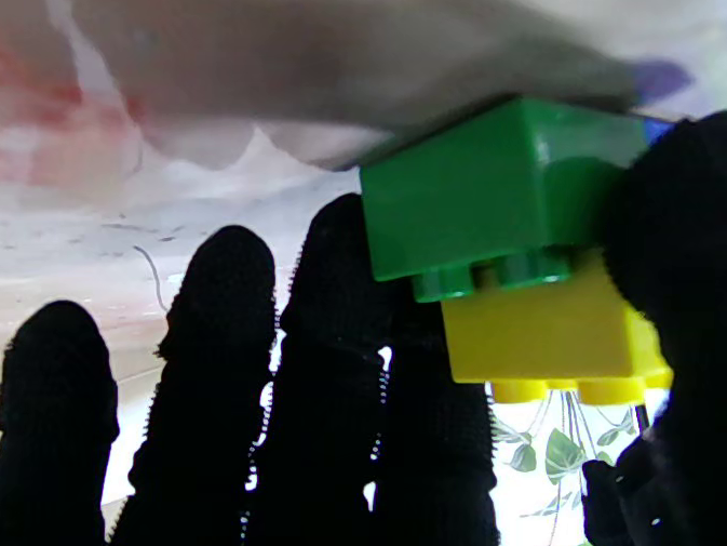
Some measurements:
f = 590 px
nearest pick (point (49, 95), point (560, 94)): Point (49, 95)
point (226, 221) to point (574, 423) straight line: 877 millimetres
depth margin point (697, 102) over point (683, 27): 27 millimetres
